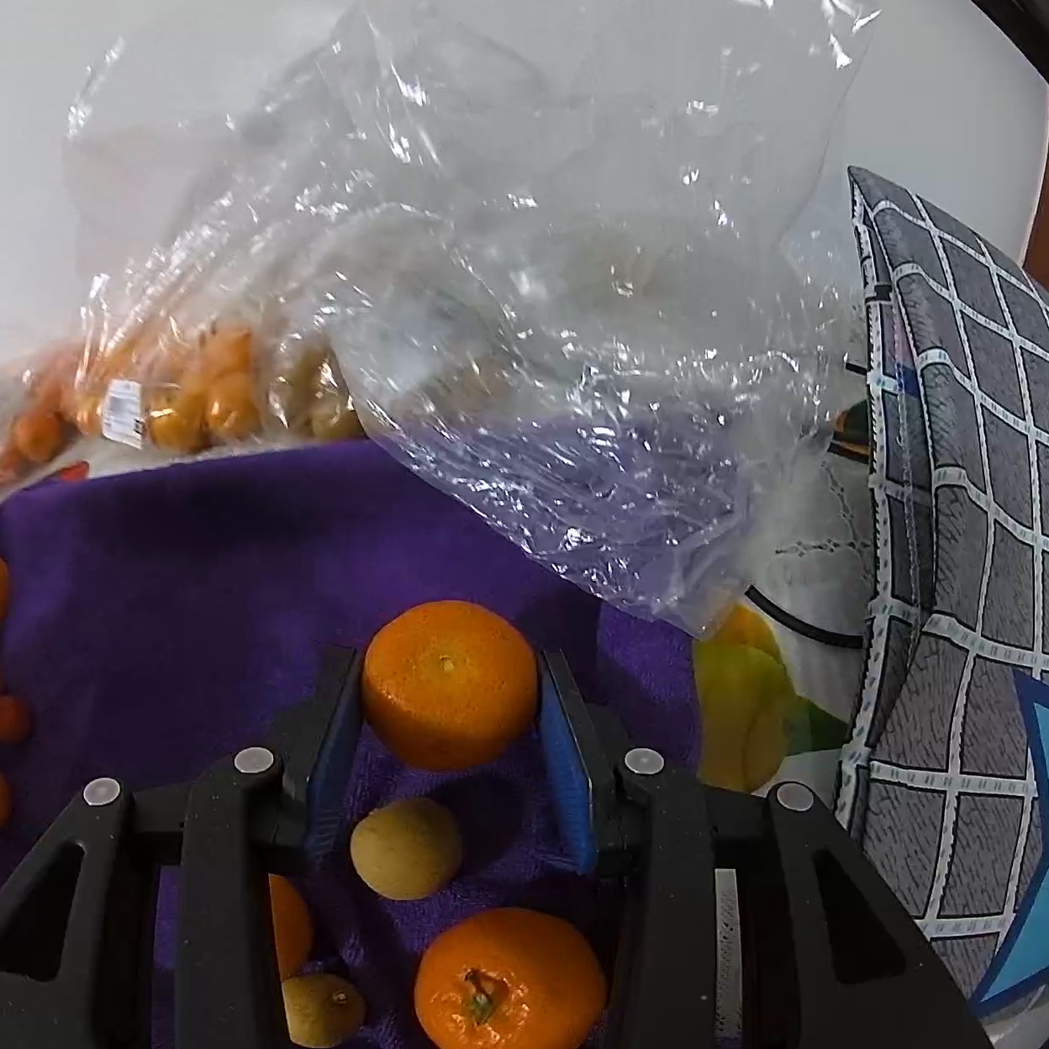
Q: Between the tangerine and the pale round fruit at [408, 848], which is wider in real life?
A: the tangerine
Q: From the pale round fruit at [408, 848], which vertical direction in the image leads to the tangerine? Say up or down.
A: up
